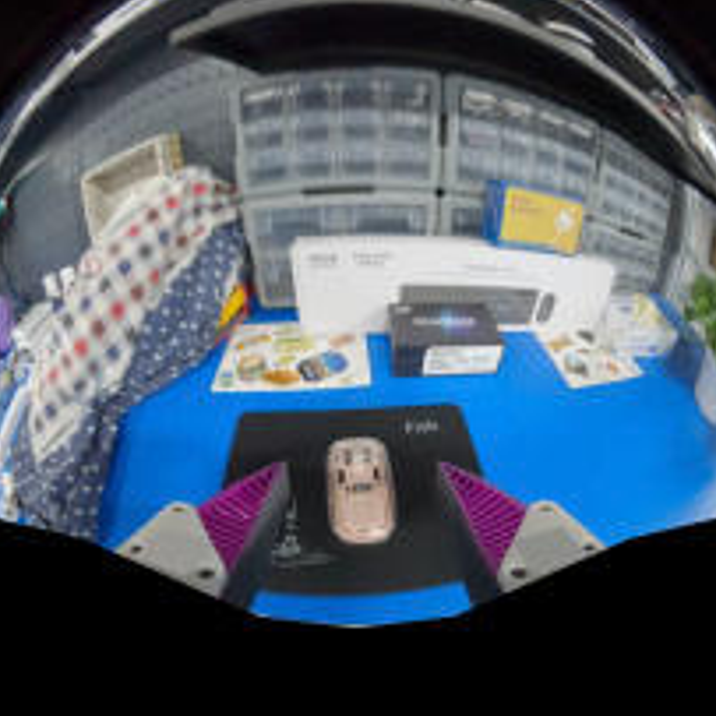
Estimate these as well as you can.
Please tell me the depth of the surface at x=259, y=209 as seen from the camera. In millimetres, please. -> 401
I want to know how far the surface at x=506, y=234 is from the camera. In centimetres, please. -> 35.7
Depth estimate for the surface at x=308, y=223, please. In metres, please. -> 0.419
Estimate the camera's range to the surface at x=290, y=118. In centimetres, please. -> 31.5
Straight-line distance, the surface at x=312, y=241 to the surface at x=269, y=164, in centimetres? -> 13.5
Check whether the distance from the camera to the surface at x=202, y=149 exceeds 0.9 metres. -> No
